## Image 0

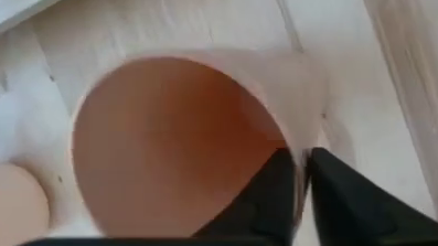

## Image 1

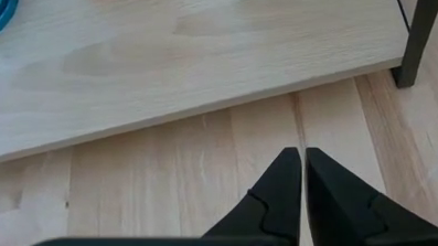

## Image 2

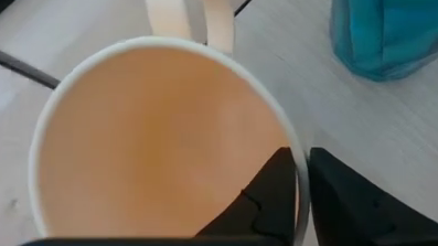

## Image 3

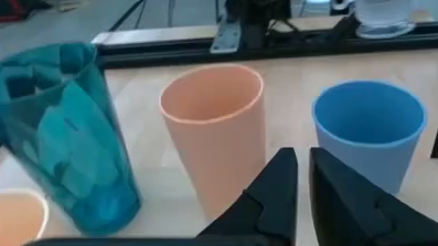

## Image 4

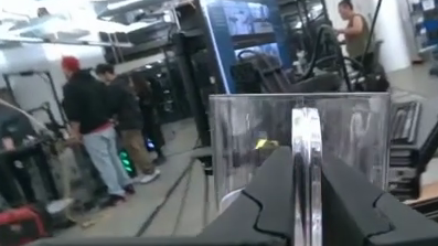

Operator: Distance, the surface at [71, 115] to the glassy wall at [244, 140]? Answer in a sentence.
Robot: They're about 4.557 metres apart.
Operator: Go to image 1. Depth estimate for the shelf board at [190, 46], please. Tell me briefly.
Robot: About 0.254 metres.
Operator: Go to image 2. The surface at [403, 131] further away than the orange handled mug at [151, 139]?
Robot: yes
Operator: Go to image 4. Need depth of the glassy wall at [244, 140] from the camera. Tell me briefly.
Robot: Depth: 0.132 metres.
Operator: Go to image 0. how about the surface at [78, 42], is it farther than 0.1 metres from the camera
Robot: yes
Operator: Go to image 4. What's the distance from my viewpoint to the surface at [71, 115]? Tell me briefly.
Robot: About 4.366 metres from the camera.
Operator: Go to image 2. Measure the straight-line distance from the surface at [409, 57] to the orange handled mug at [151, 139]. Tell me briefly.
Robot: About 0.118 metres.
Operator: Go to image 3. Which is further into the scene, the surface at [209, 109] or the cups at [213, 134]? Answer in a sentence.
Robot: My answer is the surface at [209, 109].
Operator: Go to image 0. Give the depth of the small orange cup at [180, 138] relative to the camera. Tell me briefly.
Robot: Looks like 0.162 metres.
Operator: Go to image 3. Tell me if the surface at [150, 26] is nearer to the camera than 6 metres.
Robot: yes
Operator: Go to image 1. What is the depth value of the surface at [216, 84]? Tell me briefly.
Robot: Maybe 0.237 metres.
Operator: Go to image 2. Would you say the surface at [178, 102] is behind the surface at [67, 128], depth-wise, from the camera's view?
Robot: yes
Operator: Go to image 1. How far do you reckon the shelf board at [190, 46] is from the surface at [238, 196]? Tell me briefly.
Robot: Around 0.112 metres.
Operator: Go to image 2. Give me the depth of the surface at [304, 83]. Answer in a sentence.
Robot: I'd estimate 0.214 metres.
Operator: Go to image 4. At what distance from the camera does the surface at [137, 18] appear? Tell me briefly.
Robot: 5.473 metres.
